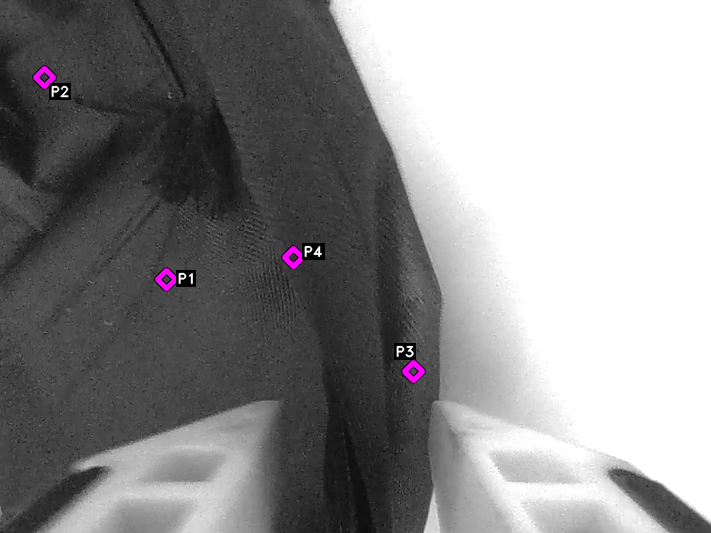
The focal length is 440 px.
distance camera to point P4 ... 13.2 cm.
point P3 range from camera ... 12.6 cm.
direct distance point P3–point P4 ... 4.9 cm.
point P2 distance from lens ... 17.0 cm.
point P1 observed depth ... 17.4 cm.
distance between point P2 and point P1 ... 9.3 cm.
